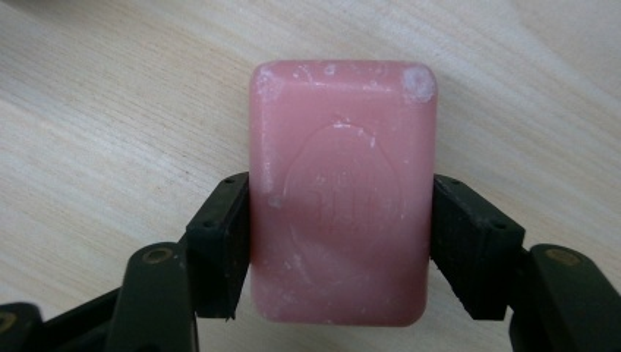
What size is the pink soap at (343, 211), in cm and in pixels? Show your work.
Physical span: about 7.0 cm
Edges: (343, 60), (343, 323)
Span in the image = 323 - 60 = 263 px
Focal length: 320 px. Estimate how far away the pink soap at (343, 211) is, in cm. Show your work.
Distance from the camera = focal length * physical span / span in the image = 320 * 7.0 / 263 = 8.5 cm
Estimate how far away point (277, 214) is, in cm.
8.4
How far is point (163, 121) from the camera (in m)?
0.122
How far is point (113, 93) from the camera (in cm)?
12.1
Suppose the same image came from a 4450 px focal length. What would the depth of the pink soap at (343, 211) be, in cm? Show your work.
Distance from the camera = focal length * physical span / span in the image = 4450 * 7.0 / 263 = 118.4 cm
